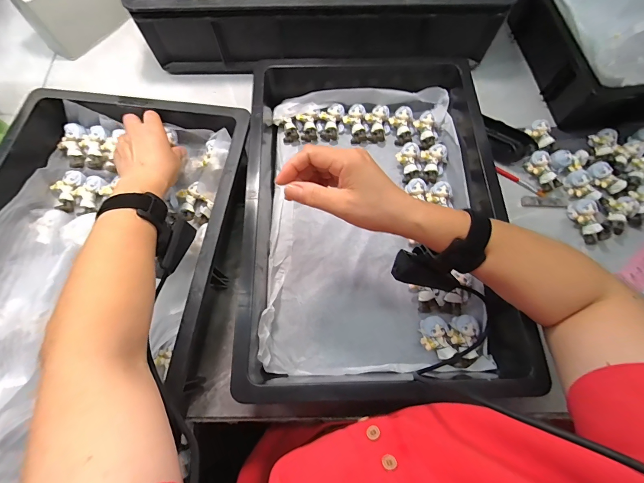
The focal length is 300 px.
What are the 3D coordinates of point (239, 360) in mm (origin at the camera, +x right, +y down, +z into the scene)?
(-80, 116, 294)

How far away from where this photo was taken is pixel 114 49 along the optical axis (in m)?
0.53

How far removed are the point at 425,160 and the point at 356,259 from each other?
187mm

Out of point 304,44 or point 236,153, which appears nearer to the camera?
point 236,153

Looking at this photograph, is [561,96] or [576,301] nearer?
[576,301]

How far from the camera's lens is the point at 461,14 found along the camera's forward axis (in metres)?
0.44

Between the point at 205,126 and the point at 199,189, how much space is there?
86mm

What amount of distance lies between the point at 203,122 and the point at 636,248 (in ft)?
1.95

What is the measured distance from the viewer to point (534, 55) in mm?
485

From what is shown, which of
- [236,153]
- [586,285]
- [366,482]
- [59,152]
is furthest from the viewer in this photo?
[59,152]

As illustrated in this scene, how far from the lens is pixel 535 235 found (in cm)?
27.9

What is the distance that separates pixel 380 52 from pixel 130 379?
53.9 cm

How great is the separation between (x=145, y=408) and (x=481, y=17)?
2.011 ft

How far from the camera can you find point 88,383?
0.623 feet

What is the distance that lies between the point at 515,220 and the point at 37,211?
65.5cm

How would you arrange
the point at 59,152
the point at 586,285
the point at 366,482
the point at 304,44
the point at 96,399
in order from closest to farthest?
the point at 96,399 → the point at 366,482 → the point at 586,285 → the point at 59,152 → the point at 304,44

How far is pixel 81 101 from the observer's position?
1.315 feet

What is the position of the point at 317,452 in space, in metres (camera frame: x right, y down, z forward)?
(-0.003, 0.170, 0.242)

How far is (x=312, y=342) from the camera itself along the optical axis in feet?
1.25

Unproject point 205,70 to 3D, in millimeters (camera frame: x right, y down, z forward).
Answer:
(-206, -301, 531)

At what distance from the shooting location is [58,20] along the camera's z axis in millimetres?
482

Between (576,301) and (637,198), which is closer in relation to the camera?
(576,301)

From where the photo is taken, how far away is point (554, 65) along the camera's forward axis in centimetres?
44.5
